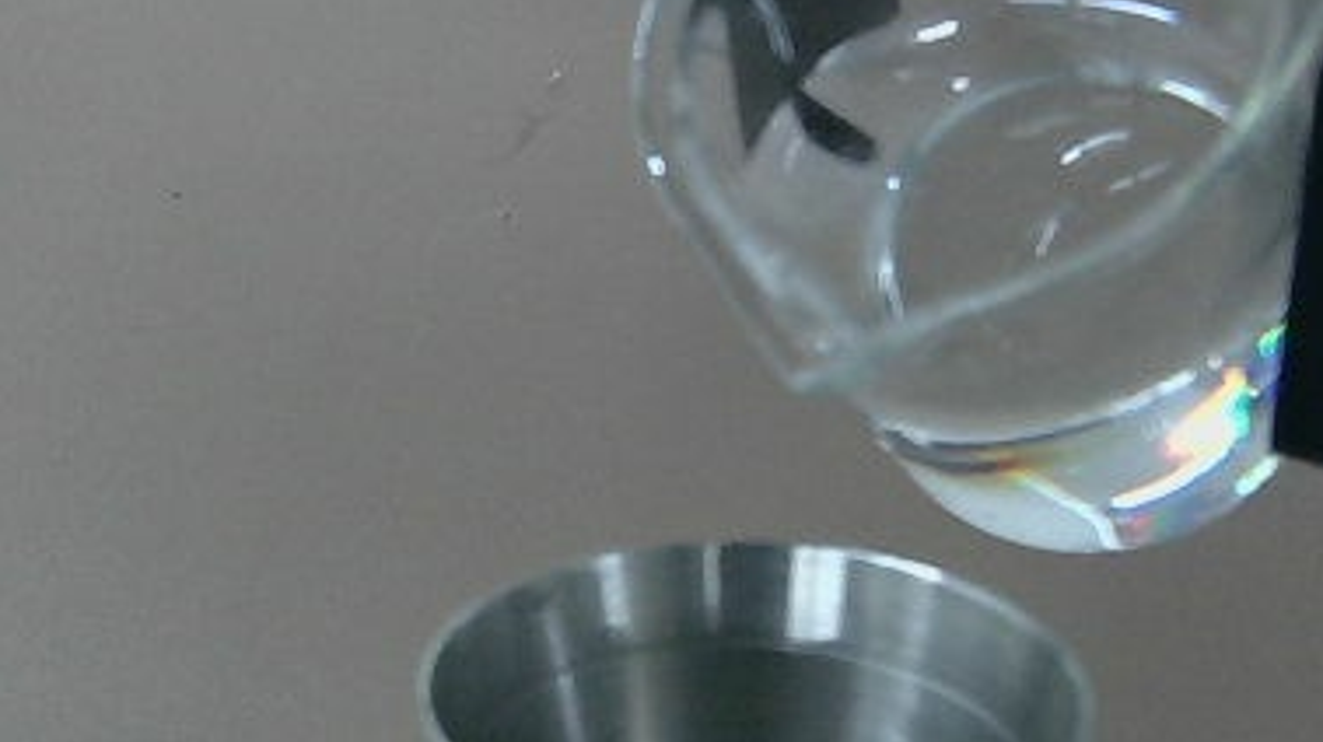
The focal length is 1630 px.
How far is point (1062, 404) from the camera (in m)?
0.124
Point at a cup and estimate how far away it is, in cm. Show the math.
Position in the image: (981, 40)
Opposite edges: (638, 85), (1300, 178)
Apparent size = √((1300 − 638)² + (178 − 85)²) = 669 px
Actual size ≈ 5.0 cm
Distance = focal length × actual size ÷ apparent size = 1630 × 5.0 ÷ 669 = 12.2 cm
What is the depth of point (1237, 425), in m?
0.130
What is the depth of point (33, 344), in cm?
41.2
